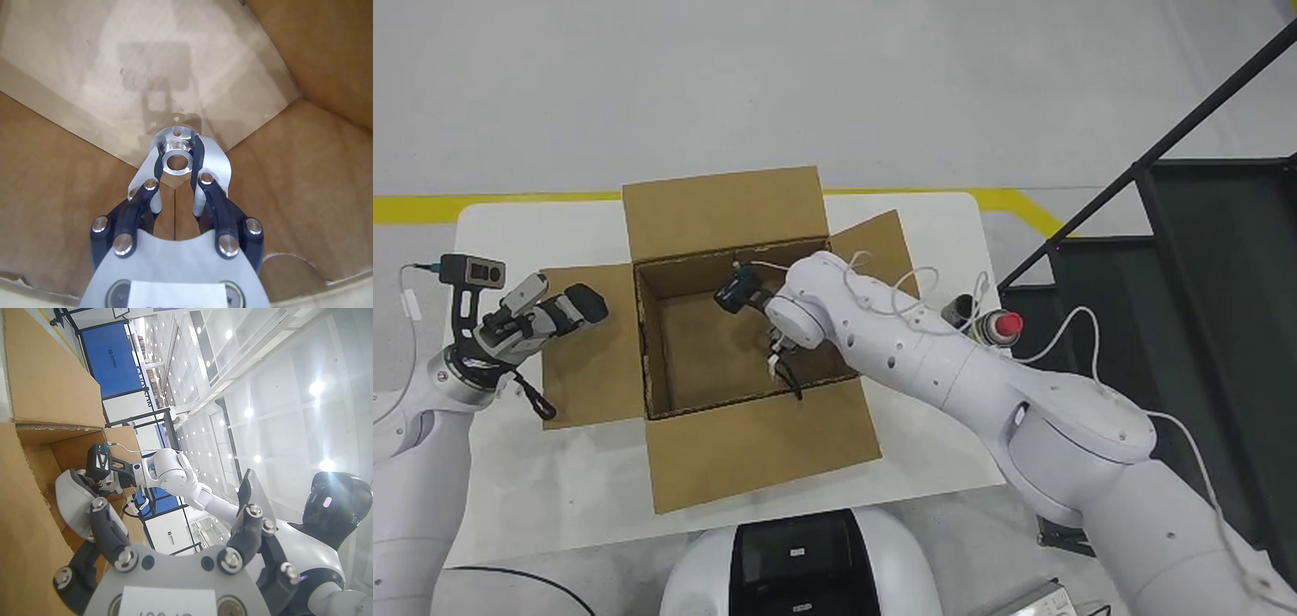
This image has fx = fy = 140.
> From the camera's viewpoint, is point (329, 461) closer in than the box seen at (44, 395)?
No.
> How far is point (135, 487) from me, looking through this camera?
Approx. 1.1 feet.
> Q: distance between the box seen at (44, 395) and point (135, 487)?
Approx. 0.8 feet.
> Depth estimate for point (314, 567), please.
Approx. 1.0 feet.
> how far between point (60, 422) and point (193, 315)
Approx. 24.4 feet.
> How far does point (263, 383) lie from the point of view of this shot?
Approx. 14.2 feet.
> Kindly provide the distance between point (183, 352) and point (263, 383).
Approx. 13.1 feet.
> Range to point (193, 315)?
Approx. 16.3 feet.
